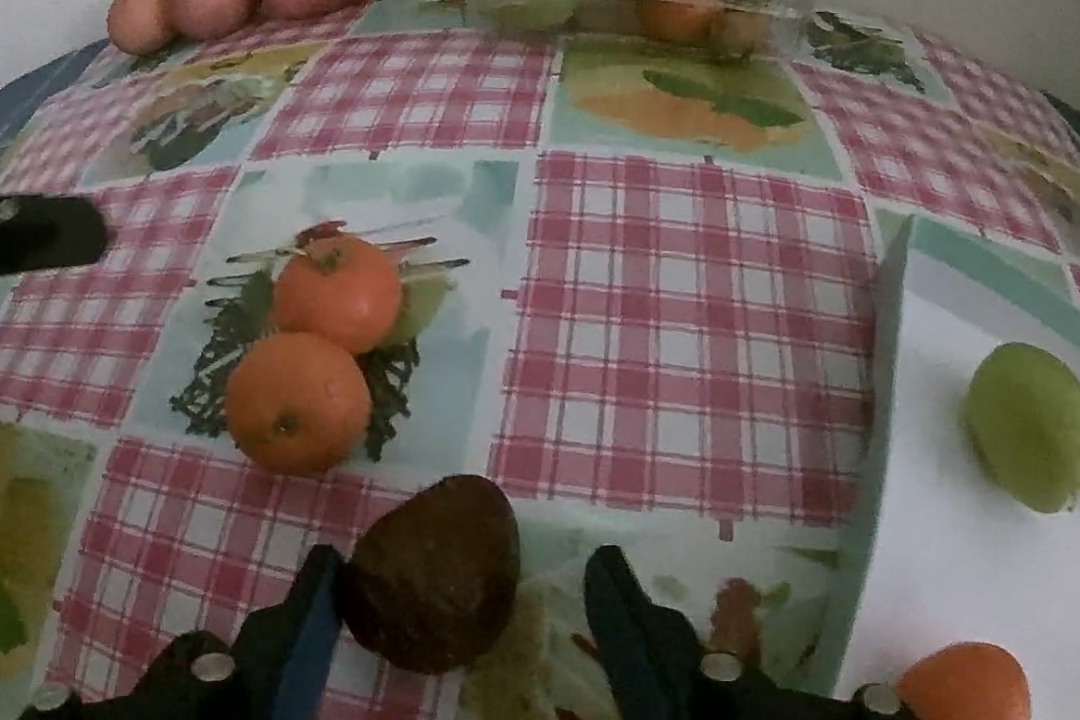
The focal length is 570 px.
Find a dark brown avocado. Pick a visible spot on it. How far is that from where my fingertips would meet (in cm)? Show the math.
Where the fingertips would meet: pixel (464, 569), depth ≈ 12.9 cm
Dark brown avocado: pixel (436, 579), depth ≈ 10.6 cm
Forward = object depth - fingertip depth = 10.6 - 12.9 = -2.3 cm
Right of the fingertips ≈ -0.6 cm
Down from the fingertips ≈ -0.5 cm
Straight-line distance = √(forward² + right² + down²) = √((-2.3)² + (-0.6)² + (-0.5)²) = 2.4 cm
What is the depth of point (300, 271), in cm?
14.1
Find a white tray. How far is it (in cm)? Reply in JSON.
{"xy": [927, 296], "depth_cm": 13.9}
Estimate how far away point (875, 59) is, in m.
0.218
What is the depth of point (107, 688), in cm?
12.7
